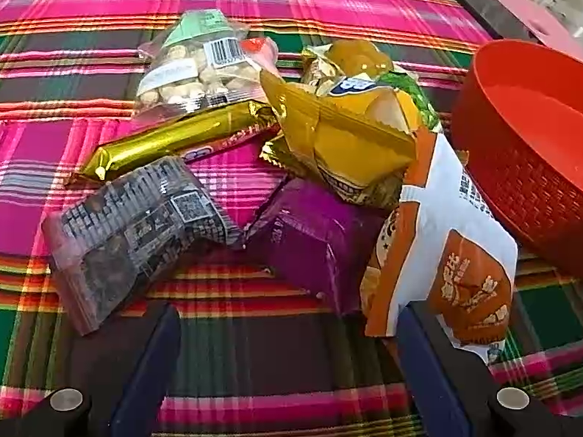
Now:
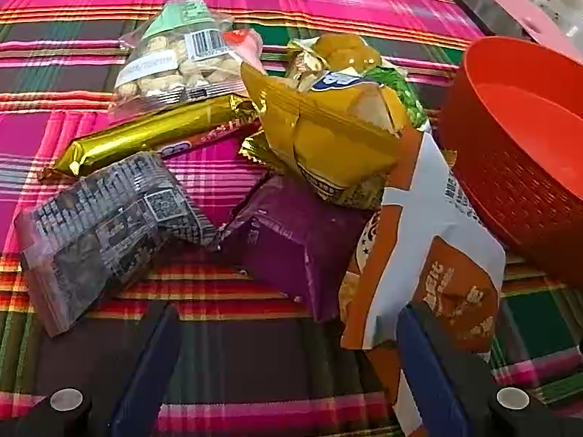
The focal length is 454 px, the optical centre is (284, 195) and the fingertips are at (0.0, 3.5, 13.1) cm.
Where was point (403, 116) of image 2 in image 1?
[417, 118]
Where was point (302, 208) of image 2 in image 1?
[322, 208]
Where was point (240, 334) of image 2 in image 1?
[264, 330]
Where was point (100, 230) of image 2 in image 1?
[128, 232]
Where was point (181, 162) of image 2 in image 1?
[204, 166]
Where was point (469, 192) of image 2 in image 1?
[482, 190]
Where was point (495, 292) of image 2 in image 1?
[509, 284]
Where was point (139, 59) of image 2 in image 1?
[159, 67]
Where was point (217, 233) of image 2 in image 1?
[241, 233]
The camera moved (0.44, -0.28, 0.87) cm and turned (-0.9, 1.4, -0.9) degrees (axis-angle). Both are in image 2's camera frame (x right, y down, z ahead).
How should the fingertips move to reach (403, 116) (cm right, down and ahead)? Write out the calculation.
Match in image 1: (417, 118)
Lens distortion: small
Corrected for the turn = (417, 118) rotated by (0.9, -1.4, 0.9) degrees = (407, 113)
Parallax in x = 407 - 403 = 4 px, too small to triangulate
Depth ~ 17.7 cm
Right of the camera ~ 4.8 cm
Down from the camera ~ -3.2 cm
From the fingertips = (right, down, depth) - fingertips = (4.8, -3.2, 17.7) - (0.0, 3.5, 13.1) = (4.8, -6.7, 4.6) cm
Between the fingers? no
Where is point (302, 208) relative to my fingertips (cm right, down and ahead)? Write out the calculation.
Match in image 1: (322, 208)
Lens distortion: small
Corrected for the turn = (322, 208) rotated by (0.9, -1.4, 0.9) degrees = (311, 201)
Parallax in x = 311 - 302 = 9 px, too small to triangulate
Depth ~ 18.8 cm
Right of the camera = (x - centre x) * depth / focal length = (302 - 284) * 18.8 / 454 = 0.7 cm
Down from the camera = (y - centre y) * depth / focal length = (208 - 195) * 18.8 / 454 = 0.5 cm
From the fingertips = (right, down, depth) - fingertips = (0.7, 0.5, 18.8) - (0.0, 3.5, 13.1) = (0.7, -3.0, 5.7) cm
Between the fingers? no
